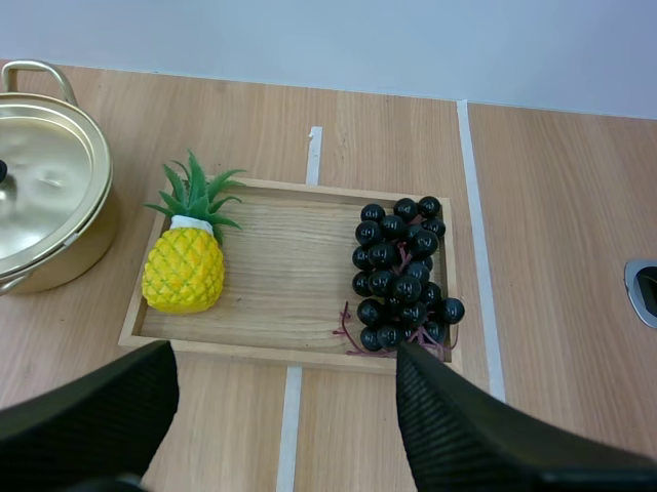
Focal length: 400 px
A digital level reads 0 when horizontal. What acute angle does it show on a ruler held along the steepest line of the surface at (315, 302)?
1 degree.
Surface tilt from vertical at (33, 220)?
86 degrees.
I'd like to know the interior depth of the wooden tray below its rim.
16 millimetres.
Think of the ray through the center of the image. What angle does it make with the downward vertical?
26 degrees.
